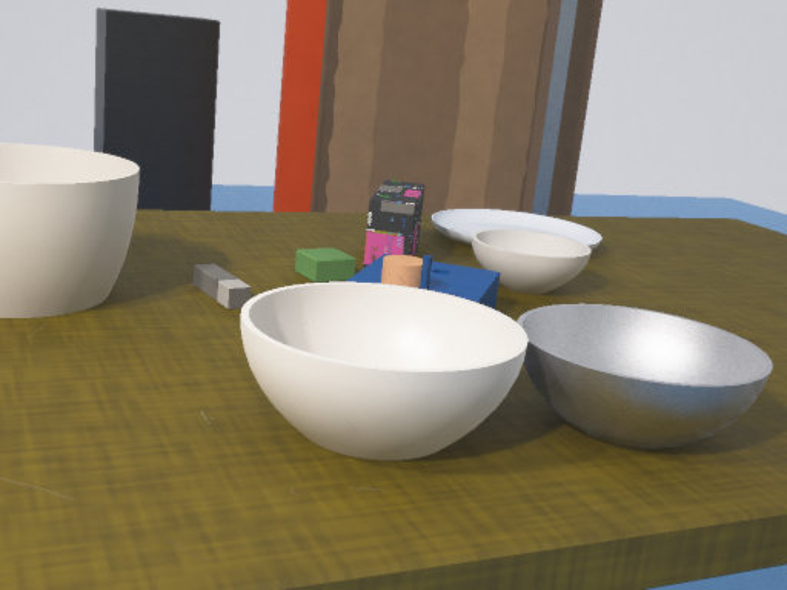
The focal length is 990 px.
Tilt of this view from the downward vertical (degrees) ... 75
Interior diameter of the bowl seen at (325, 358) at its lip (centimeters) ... 12.9
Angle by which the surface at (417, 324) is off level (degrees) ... 70
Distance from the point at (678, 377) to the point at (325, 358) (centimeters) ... 23.2
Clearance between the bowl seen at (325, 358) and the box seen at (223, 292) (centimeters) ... 13.2
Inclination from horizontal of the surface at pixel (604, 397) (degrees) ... 69
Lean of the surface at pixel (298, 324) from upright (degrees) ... 21
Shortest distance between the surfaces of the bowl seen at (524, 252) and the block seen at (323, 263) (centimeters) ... 9.2
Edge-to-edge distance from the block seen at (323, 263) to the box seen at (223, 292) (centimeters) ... 7.3
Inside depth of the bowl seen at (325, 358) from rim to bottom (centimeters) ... 4.6
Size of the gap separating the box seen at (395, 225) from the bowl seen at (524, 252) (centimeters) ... 4.6
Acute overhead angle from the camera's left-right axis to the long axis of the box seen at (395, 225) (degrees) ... 84
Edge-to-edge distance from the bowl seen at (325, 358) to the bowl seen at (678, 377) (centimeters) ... 0.5
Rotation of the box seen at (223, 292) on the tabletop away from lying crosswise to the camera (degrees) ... 57
